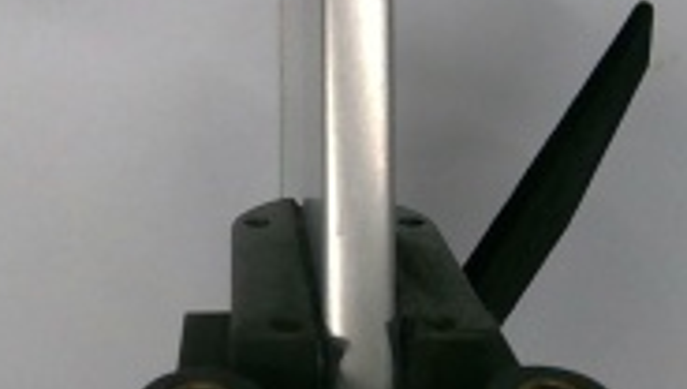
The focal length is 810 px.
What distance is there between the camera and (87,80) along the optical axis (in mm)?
273

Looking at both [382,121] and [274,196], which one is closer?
[382,121]

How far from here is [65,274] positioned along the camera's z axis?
10.52 inches

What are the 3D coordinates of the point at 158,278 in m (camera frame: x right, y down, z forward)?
(-0.062, 0.028, 0.266)

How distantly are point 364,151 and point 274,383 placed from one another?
0.024 metres

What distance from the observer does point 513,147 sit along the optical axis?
0.266 meters

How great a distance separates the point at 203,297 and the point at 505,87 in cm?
11.9

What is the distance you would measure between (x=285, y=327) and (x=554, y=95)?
0.205 metres

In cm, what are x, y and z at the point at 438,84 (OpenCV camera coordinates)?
(3.0, -3.6, 26.8)

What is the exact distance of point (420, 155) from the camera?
267 millimetres

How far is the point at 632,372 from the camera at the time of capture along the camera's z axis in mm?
259

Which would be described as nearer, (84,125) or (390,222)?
(390,222)

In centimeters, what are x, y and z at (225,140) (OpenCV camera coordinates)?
(-4.0, -1.8, 26.9)

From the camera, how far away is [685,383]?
0.847ft

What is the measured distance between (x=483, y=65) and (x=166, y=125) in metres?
0.106

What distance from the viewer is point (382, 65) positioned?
82mm

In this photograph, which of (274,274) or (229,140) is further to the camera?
(229,140)

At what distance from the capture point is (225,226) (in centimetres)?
26.7

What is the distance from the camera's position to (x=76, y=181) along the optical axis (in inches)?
10.64

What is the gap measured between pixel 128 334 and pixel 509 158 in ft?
0.449

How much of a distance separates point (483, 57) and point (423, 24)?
0.022 meters
